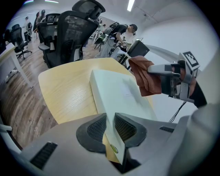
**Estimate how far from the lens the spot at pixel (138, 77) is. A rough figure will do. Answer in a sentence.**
It's 15 centimetres away.

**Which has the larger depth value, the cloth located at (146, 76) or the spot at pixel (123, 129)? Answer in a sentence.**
The more distant is the cloth located at (146, 76).

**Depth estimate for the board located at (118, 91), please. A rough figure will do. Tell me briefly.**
Roughly 15 centimetres from the viewpoint.

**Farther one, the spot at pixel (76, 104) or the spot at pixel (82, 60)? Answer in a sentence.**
The spot at pixel (82, 60) is further away.

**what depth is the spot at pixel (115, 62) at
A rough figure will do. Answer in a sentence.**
Its depth is about 49 centimetres.

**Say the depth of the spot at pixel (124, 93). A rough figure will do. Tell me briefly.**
Around 16 centimetres.

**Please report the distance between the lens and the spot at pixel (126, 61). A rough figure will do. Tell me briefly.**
Maybe 304 centimetres.

